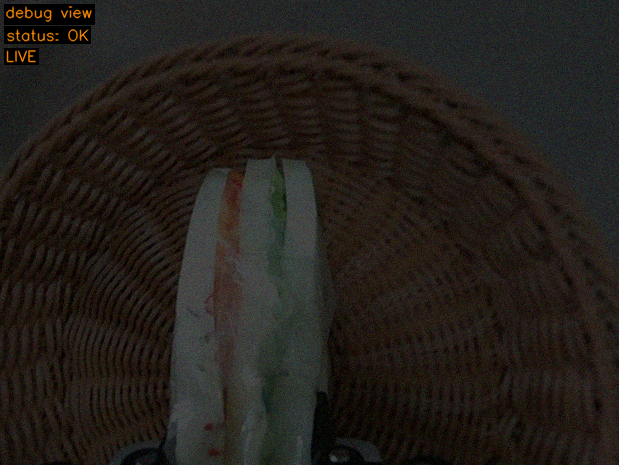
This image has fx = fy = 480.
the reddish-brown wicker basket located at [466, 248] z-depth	8.7 inches.
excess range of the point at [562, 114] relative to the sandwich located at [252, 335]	3.6 inches.
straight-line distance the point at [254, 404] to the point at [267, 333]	0.9 inches.
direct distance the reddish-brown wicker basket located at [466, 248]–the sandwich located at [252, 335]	4.6 inches.
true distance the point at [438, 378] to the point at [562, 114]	5.6 inches.
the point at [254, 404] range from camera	5.4 inches.
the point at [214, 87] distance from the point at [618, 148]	7.6 inches.
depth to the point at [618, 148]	9.3 inches.
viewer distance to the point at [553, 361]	7.5 inches.
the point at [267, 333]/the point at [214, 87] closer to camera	The point at [267, 333].
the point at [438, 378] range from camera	8.7 inches.
